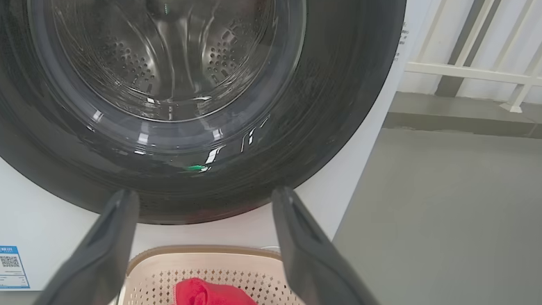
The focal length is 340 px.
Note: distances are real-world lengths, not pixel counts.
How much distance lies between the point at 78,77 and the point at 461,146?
5.435 ft

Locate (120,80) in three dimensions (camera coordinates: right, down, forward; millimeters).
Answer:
(-187, -92, 404)

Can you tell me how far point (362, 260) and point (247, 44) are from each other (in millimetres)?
628

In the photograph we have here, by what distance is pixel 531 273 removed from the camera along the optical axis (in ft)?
3.382

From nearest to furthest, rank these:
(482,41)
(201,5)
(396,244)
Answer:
1. (201,5)
2. (396,244)
3. (482,41)

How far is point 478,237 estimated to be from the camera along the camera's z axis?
1101 millimetres

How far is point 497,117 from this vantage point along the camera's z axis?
5.646 feet

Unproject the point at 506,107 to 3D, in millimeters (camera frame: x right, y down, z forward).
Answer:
(1073, -206, 1760)

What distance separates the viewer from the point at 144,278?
1.594ft

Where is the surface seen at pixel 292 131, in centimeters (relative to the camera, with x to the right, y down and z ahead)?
(2.7, -2.6, 45.5)

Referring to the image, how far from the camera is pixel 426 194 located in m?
1.225

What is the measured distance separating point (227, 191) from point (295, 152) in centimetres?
10.5

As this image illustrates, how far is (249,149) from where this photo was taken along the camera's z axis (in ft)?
1.516

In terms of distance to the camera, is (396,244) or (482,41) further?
(482,41)

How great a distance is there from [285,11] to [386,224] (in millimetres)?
769

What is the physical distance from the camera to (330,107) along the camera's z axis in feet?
1.436

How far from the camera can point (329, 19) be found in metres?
0.401

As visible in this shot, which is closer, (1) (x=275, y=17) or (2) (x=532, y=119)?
(1) (x=275, y=17)

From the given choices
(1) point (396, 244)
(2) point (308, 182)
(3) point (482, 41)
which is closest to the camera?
(2) point (308, 182)

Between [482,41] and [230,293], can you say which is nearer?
[230,293]

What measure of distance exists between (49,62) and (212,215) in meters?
0.285

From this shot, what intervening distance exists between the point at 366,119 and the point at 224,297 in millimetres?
303

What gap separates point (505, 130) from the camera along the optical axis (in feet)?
5.935
